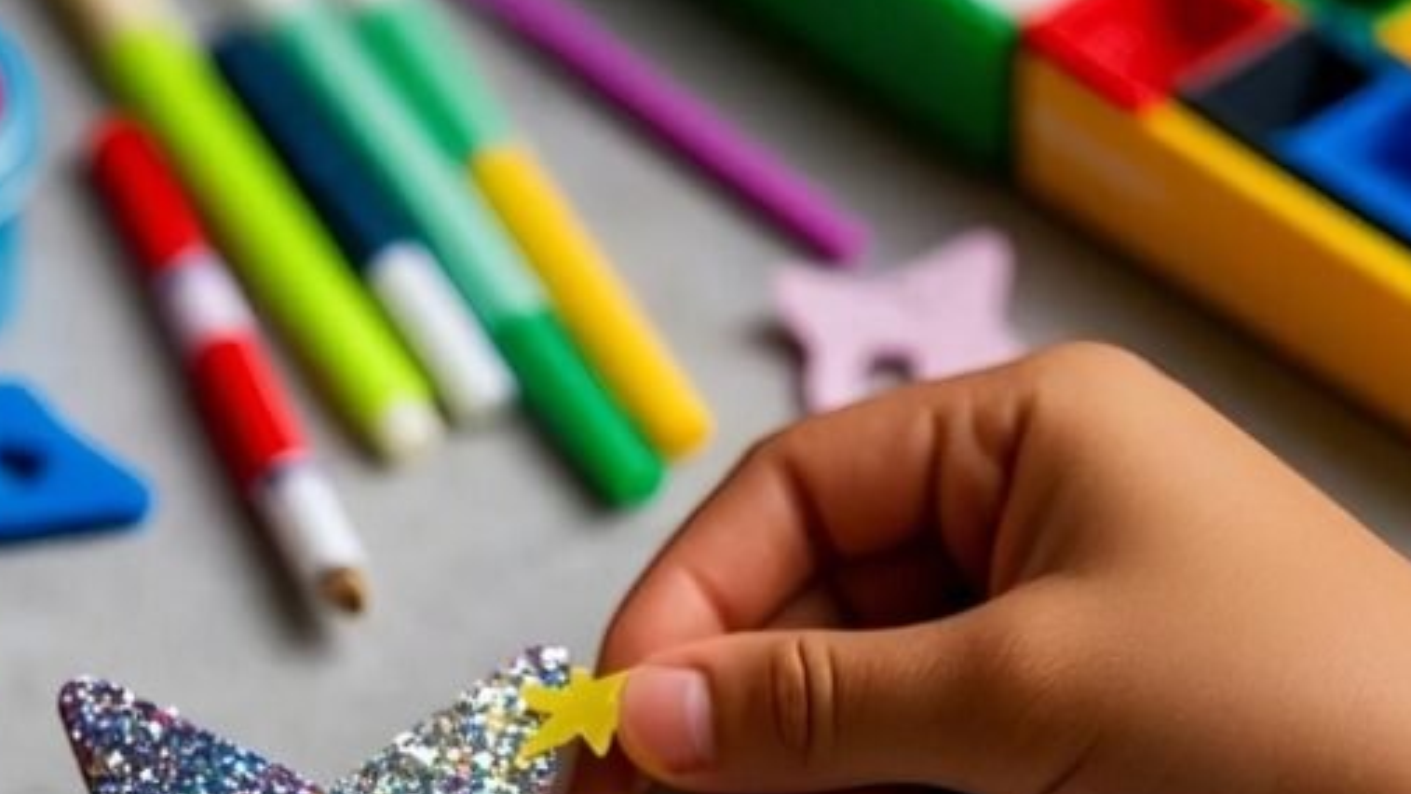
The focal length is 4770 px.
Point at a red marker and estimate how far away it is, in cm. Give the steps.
Position in the image: (230, 364)
Opposite edges: (110, 118), (350, 605)
Size in the image = √((350 − 110)² + (605 − 118)²) = 543 px
Real size ≈ 8.4 cm
Depth = focal length × real size / size in the image = 4770 × 8.4 / 543 = 73.8 cm
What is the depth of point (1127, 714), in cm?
63.5
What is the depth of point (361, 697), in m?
0.704
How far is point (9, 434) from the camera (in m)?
0.739
